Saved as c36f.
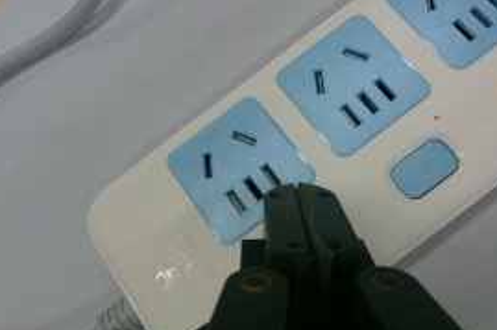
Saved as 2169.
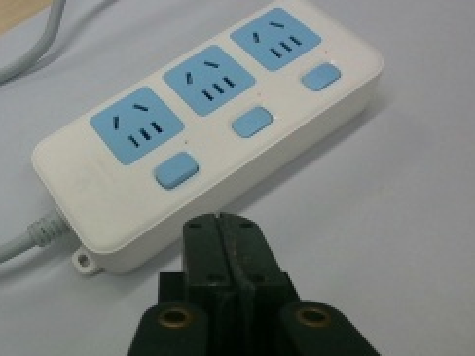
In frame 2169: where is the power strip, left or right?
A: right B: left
B
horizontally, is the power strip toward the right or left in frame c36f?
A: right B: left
A
